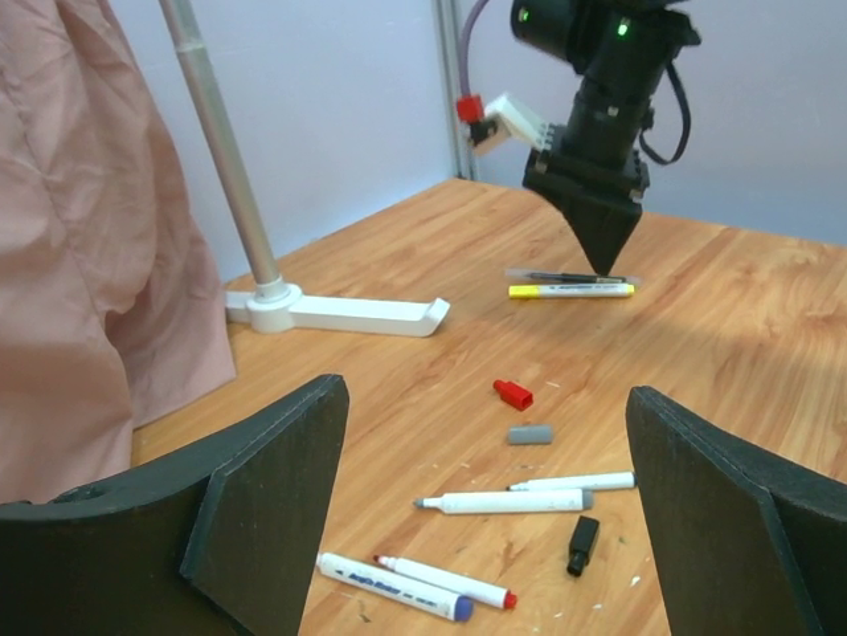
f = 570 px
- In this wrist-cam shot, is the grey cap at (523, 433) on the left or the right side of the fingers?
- right
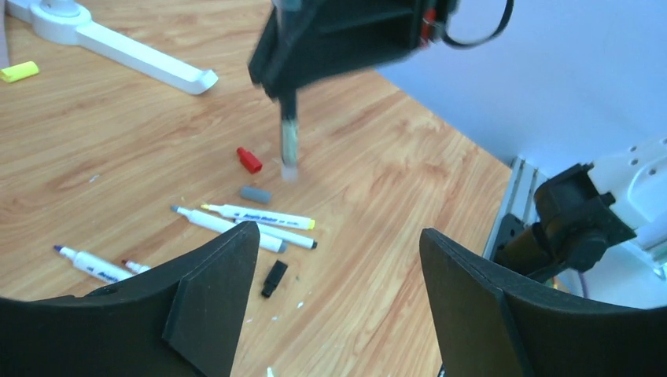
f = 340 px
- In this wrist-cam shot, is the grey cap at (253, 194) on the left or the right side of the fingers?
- left
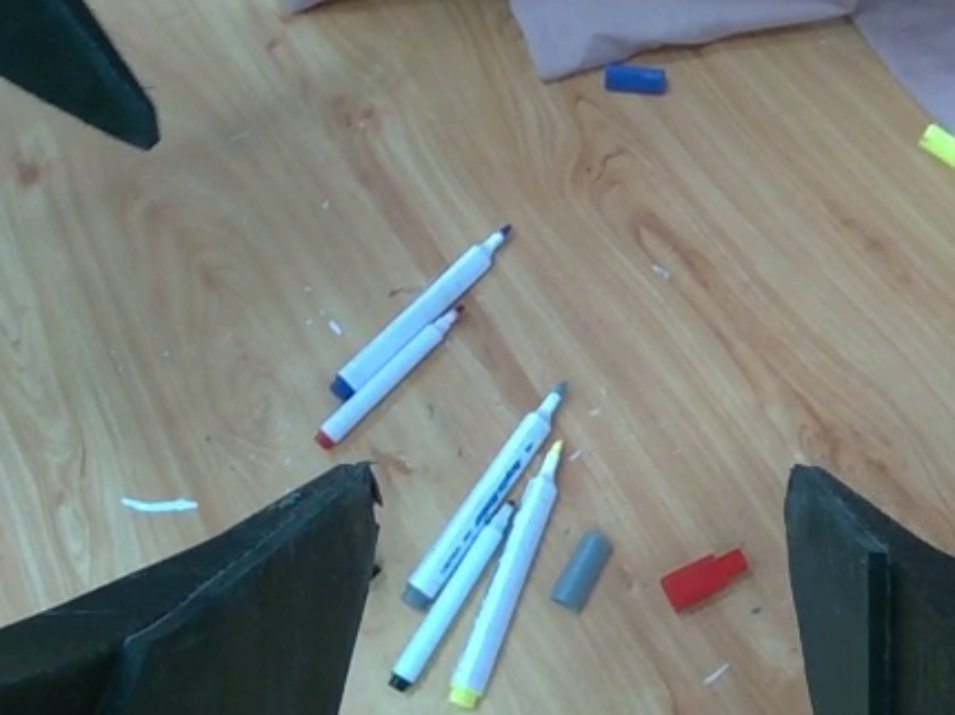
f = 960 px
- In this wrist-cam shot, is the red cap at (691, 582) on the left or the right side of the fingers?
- right
